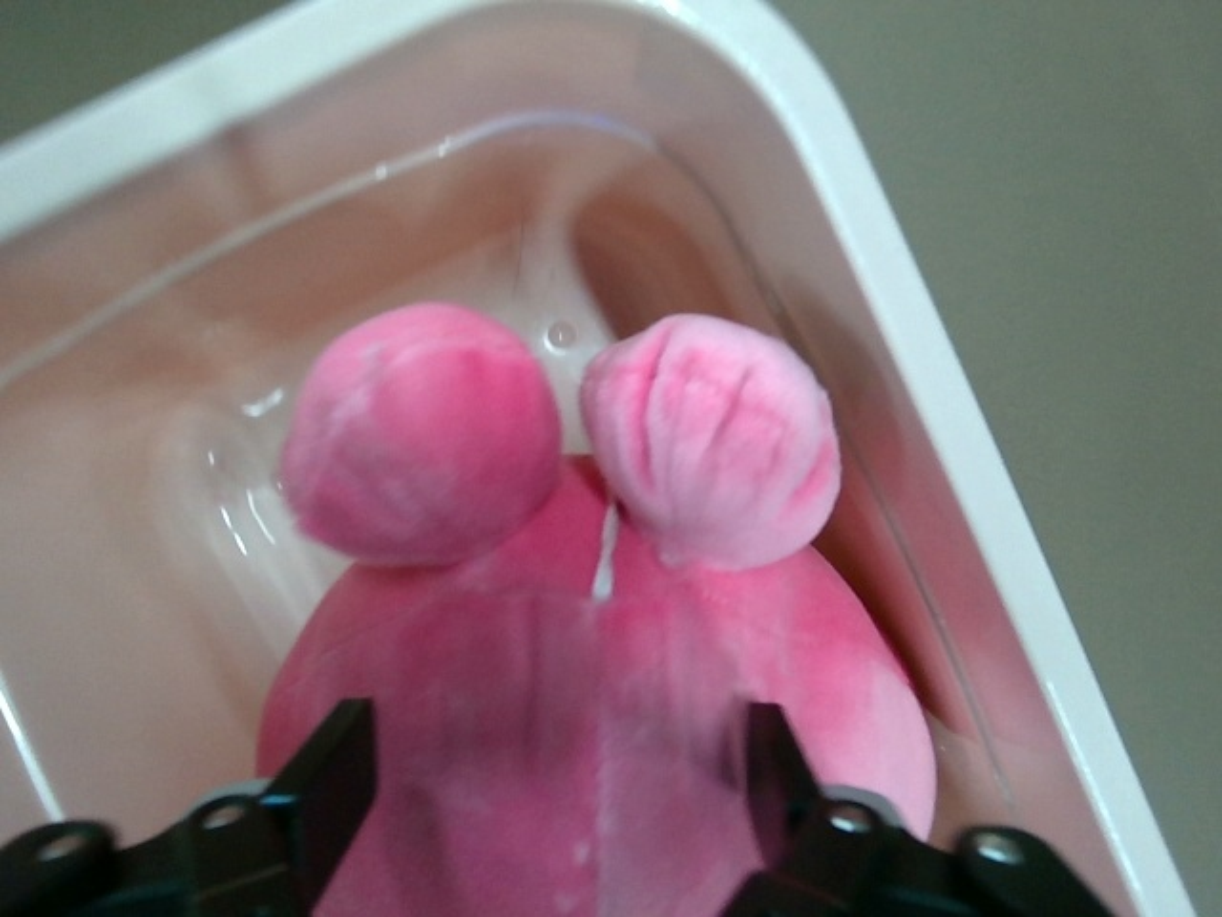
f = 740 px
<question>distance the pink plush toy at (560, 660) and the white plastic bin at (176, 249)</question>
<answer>5.0 in</answer>
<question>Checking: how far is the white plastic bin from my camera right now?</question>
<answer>6.6 in</answer>
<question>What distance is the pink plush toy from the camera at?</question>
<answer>6.5 in</answer>
